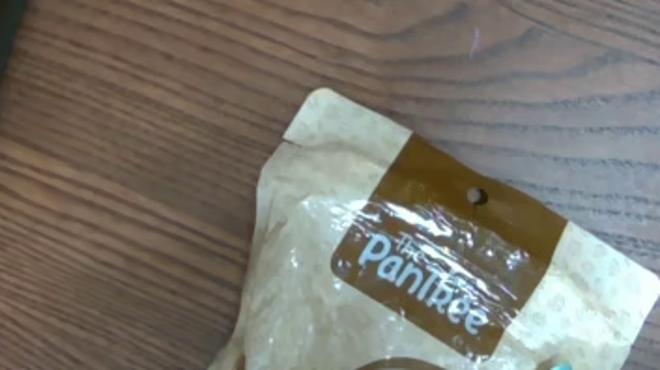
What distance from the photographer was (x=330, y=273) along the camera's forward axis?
0.22m

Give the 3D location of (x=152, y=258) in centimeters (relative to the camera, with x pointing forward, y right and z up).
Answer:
(26.2, -7.7, -3.2)

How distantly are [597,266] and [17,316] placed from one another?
0.25m

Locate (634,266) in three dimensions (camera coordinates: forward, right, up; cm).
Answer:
(23.0, 11.7, -3.1)

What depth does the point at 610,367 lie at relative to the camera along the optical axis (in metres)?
0.22

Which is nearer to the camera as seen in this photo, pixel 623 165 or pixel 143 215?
pixel 623 165

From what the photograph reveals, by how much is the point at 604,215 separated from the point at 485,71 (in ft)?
0.24

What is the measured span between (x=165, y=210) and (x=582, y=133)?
174mm

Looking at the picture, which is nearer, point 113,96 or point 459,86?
point 459,86

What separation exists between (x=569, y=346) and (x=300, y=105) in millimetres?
141

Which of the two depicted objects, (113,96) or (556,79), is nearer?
(556,79)

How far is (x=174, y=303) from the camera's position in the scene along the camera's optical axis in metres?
0.26

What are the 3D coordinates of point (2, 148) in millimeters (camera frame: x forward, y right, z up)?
(274, -148, 16)

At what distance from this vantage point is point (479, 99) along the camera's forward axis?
0.797ft

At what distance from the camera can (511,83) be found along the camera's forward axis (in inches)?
9.50

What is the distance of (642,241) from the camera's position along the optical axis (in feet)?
0.76

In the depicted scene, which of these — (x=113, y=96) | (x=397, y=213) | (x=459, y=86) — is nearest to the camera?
(x=397, y=213)

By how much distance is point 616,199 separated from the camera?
0.766 feet

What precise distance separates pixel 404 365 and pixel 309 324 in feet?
0.13

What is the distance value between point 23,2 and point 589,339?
0.902 ft

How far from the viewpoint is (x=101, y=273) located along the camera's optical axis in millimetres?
265

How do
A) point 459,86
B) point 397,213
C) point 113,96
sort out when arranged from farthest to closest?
point 113,96 → point 459,86 → point 397,213

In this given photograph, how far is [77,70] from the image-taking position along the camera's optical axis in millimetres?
270
